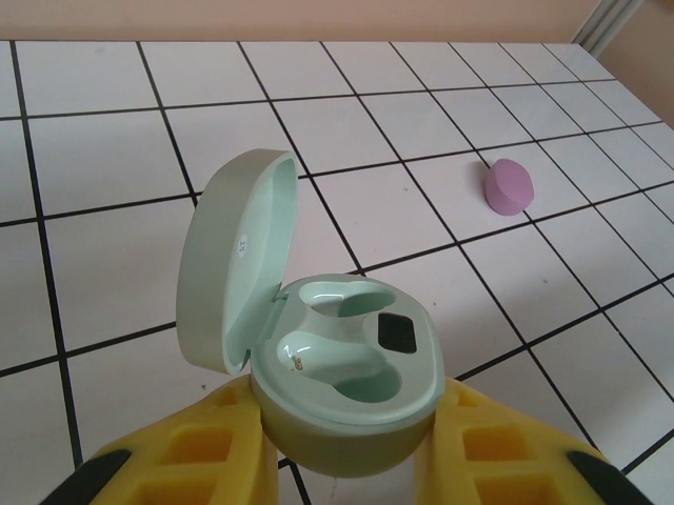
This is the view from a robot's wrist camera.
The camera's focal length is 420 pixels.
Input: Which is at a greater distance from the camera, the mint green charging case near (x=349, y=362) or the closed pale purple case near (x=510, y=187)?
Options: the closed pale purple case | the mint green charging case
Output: the closed pale purple case
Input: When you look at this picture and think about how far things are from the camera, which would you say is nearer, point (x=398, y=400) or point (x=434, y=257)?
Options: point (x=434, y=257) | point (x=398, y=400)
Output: point (x=398, y=400)
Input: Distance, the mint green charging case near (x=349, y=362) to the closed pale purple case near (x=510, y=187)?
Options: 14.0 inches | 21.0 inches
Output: 14.0 inches
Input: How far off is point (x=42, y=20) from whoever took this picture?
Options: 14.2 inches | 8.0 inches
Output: 14.2 inches
